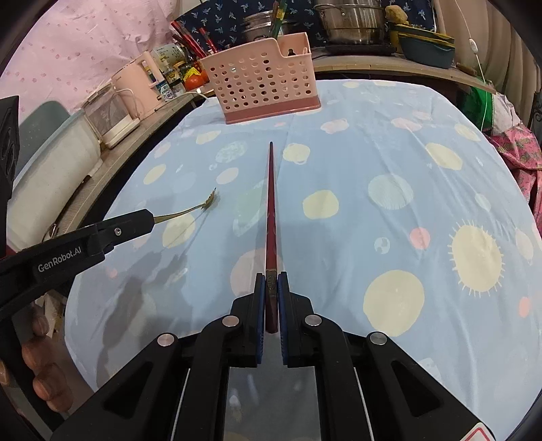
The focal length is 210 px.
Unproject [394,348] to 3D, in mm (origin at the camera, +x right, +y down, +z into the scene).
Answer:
(42, 42, 55)

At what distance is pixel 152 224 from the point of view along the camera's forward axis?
145mm

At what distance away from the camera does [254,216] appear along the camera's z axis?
0.201 meters

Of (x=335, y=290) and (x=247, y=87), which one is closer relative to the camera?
(x=335, y=290)

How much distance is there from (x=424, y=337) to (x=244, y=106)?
1.338ft

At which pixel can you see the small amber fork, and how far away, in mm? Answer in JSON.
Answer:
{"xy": [190, 210], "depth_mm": 234}

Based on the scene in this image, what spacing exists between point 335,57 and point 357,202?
0.710 m

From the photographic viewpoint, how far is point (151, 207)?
10.54 inches

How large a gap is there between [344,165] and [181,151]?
0.286 metres

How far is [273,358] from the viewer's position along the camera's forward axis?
0.400 ft

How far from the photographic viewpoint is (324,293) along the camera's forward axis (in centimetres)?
14.1

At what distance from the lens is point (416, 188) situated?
16.7 centimetres

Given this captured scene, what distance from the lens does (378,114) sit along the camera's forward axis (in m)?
0.265

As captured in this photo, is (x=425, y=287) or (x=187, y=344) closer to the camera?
(x=187, y=344)

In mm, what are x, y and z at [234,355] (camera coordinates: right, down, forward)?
(-13, 43, 61)

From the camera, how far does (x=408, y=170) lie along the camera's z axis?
7.20 inches

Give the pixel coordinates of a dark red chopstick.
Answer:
(271, 210)

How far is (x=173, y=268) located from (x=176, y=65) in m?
1.218
